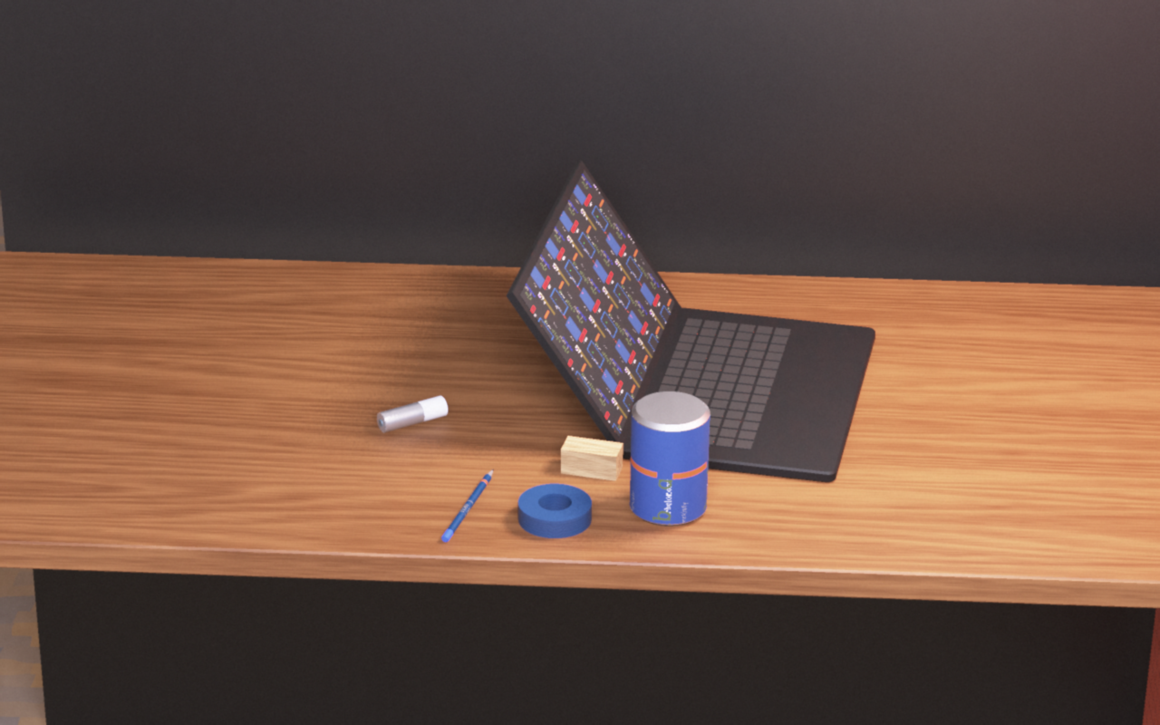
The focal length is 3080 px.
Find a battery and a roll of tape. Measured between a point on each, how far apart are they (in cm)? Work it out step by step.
Battery: pixel (411, 414), depth ≈ 307.9 cm
Roll of tape: pixel (555, 510), depth ≈ 294.7 cm
Difference across the image ≈ 17.0 cm
Depth difference = 307.9 − 294.7 = 13.2 cm
Total distance = √(difference across the image² + depth difference²) = √(17.0² + 13.2²) = 21.5 cm
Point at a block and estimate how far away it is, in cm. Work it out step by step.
Location: (592, 458)
Edge pixels: (561, 454), (621, 462)
Span in pixels = √((621 − 561)² + (462 − 454)²) = 61 px
Actual span ≈ 6.0 cm
Distance = focal length × actual span / span in pixels = 3080 × 6.0 / 61 = 303.0 cm
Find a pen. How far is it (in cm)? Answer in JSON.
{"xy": [467, 507], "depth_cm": 293.8}
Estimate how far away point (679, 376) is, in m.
3.163
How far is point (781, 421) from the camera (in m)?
3.082
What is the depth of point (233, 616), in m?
3.740
